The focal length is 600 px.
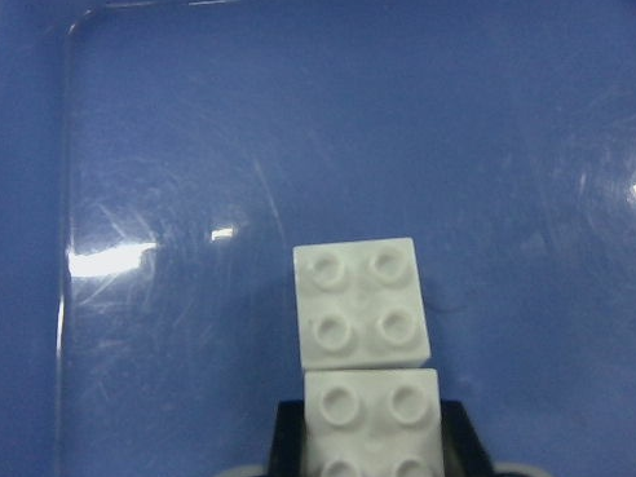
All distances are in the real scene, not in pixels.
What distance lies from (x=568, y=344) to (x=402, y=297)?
0.054 meters

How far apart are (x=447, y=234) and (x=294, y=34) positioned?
8.9cm

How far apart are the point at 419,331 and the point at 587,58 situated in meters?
0.124

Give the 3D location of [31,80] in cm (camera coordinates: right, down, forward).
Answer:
(-9.0, -4.9, 18.8)

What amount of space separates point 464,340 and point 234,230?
0.074 metres

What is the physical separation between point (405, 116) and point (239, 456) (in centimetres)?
11.5

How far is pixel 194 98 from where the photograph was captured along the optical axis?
0.199m

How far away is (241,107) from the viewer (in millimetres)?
198

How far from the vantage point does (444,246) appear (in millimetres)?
181

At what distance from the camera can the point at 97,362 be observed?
0.547 ft

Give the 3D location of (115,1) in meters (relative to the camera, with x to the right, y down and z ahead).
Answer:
(-0.071, -0.083, 0.210)

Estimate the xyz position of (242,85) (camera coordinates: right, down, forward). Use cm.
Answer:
(-2.5, -5.1, 20.1)

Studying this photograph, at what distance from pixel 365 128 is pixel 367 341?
7.7cm

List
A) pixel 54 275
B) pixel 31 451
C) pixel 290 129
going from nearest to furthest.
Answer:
1. pixel 31 451
2. pixel 54 275
3. pixel 290 129

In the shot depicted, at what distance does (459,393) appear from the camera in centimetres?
16.5

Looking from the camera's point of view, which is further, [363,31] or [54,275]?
[363,31]

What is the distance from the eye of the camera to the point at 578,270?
17.8 cm

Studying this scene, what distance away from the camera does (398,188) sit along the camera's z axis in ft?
0.616

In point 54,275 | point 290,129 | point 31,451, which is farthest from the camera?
point 290,129

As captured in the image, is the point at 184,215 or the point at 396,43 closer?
the point at 184,215

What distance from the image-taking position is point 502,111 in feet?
0.651

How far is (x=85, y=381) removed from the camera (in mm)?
165

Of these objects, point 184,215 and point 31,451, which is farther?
point 184,215
